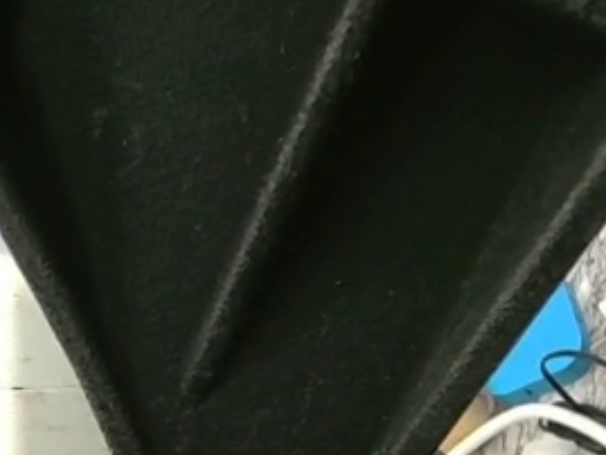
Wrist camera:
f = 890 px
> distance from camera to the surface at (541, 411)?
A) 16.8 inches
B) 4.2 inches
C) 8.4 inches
A
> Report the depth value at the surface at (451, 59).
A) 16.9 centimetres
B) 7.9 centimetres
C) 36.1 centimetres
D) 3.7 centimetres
B
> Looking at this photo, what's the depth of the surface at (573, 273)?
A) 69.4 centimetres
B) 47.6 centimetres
B
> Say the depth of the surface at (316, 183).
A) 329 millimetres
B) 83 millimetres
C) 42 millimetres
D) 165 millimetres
B
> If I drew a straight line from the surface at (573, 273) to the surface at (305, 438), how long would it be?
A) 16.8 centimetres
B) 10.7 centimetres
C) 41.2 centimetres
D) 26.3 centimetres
C
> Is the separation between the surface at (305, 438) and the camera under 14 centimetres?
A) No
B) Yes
B
